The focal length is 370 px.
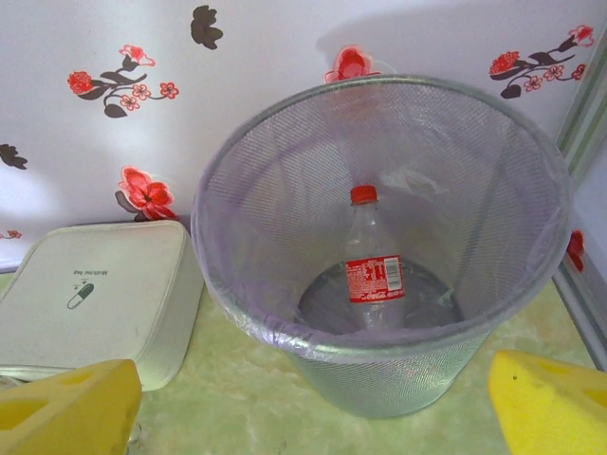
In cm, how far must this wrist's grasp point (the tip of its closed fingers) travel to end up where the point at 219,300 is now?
14.3

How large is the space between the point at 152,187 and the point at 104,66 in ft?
0.587

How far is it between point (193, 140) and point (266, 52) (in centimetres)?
15.3

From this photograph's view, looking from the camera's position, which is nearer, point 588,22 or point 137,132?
point 588,22

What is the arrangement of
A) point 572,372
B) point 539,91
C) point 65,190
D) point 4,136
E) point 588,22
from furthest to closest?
1. point 65,190
2. point 4,136
3. point 539,91
4. point 588,22
5. point 572,372

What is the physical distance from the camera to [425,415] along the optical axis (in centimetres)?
41.0

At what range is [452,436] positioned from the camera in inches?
15.51

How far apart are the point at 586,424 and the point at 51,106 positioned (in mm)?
544

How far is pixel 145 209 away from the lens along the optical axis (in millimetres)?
573

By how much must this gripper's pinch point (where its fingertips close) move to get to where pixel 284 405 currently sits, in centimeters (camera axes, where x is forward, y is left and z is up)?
(35.0, 2.8, -17.7)

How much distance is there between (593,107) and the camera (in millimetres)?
421

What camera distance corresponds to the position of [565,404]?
6.6cm

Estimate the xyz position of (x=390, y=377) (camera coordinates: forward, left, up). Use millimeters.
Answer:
(265, -60, -108)

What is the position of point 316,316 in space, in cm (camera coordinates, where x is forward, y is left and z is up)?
(49.6, -1.4, -11.8)

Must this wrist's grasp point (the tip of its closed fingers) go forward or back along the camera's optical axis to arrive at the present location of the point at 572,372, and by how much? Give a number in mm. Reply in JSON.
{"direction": "back", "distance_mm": 17}

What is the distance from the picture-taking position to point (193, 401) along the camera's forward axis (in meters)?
0.464

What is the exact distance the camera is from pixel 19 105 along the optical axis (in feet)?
1.427

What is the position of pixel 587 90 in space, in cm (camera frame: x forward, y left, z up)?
(42.0, -32.4, 15.8)

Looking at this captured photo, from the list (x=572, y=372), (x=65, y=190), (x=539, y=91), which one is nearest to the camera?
(x=572, y=372)

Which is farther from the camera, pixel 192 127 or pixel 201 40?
pixel 192 127

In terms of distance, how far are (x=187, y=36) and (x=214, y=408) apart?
429 millimetres

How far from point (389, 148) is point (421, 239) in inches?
5.39

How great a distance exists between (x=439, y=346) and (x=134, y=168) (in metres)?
0.469

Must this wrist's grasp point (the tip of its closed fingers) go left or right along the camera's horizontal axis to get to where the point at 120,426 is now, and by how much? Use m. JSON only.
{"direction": "left", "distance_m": 0.046}

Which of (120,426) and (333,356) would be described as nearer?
(120,426)

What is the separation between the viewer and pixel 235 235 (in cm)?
32.8

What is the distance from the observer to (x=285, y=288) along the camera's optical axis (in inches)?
18.00
